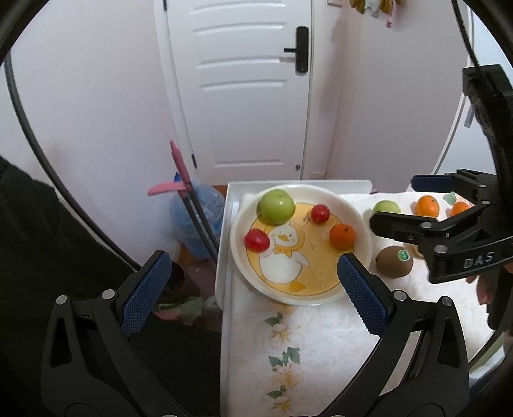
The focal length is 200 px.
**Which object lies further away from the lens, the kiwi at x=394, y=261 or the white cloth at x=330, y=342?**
kiwi

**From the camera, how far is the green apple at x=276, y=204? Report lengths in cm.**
27.5

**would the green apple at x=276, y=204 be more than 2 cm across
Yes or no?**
Yes.

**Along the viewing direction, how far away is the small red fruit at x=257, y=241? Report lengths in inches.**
10.1

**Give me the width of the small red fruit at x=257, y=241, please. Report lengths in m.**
0.034

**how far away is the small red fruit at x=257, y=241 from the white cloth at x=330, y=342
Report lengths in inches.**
6.6

